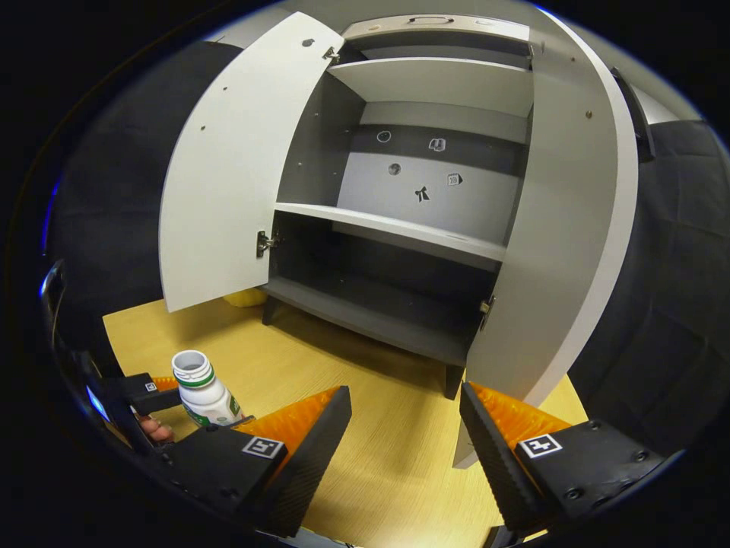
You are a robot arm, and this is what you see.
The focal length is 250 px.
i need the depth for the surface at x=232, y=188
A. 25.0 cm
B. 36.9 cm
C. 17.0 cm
B
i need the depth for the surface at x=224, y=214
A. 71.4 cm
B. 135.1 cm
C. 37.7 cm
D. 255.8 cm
C
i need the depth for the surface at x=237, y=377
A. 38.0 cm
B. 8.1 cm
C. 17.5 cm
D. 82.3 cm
A
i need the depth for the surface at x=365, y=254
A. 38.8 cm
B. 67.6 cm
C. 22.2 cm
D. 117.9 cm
B
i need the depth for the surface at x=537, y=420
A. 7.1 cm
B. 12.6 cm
A
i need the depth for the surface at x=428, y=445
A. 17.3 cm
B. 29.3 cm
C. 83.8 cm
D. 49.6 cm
B
